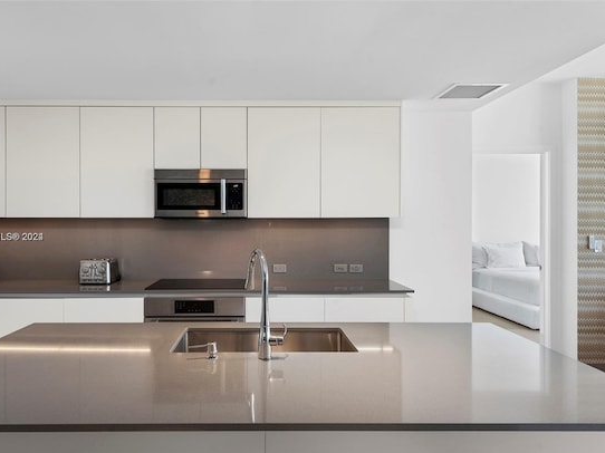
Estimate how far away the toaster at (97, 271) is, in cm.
393.8
